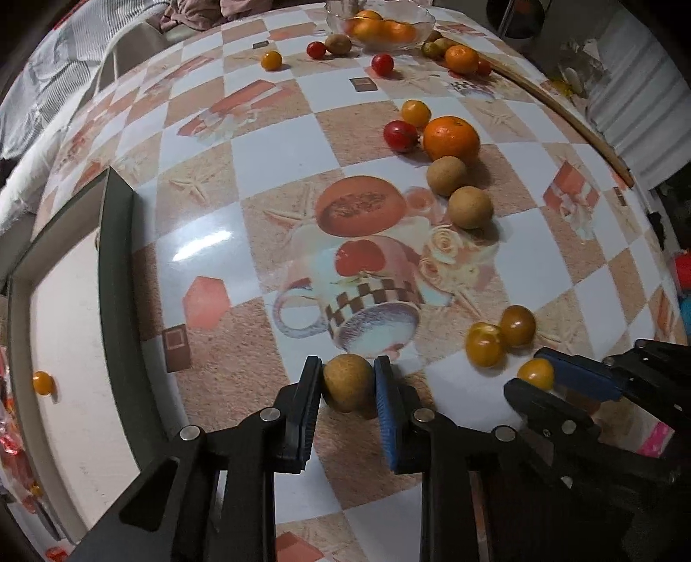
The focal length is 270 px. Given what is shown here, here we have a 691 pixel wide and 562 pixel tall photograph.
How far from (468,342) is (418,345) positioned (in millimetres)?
26

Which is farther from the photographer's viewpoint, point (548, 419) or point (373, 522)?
point (373, 522)

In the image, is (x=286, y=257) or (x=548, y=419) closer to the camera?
(x=548, y=419)

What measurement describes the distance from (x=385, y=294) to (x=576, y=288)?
146mm

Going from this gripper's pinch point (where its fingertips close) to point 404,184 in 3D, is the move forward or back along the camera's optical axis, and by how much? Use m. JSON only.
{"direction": "forward", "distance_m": 0.022}

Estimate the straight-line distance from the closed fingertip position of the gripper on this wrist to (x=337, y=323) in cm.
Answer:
2.1

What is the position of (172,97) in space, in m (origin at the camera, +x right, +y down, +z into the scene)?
(-0.192, -0.215, 0.181)

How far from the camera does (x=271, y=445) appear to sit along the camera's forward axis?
69 millimetres

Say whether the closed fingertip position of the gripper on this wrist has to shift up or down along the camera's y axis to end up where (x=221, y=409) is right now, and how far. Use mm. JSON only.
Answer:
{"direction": "down", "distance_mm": 26}

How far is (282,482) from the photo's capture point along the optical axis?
11.3cm

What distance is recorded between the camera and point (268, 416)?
0.07 metres

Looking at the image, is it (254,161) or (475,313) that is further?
(254,161)

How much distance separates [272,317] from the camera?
133 mm

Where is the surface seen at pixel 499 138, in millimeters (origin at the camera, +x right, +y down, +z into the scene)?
(127, -131, 169)

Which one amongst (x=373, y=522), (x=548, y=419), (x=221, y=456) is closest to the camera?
(x=221, y=456)

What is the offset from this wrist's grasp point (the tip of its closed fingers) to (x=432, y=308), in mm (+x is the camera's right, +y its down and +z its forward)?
(45, -28, 5)

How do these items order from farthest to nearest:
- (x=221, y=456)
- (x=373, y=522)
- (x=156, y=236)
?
(x=156, y=236)
(x=373, y=522)
(x=221, y=456)

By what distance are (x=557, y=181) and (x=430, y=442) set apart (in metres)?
0.23

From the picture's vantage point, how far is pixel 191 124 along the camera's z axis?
16.7cm

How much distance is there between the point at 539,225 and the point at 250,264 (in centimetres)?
19.3

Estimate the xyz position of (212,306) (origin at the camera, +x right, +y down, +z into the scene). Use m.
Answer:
(-0.074, 0.006, 0.133)

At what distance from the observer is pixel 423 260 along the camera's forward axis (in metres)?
0.14

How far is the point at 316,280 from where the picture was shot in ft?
0.45

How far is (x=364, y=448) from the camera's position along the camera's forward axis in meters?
0.12

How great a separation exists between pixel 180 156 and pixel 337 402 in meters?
0.21

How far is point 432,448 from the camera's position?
0.209ft

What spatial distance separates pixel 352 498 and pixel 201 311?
13.2 cm
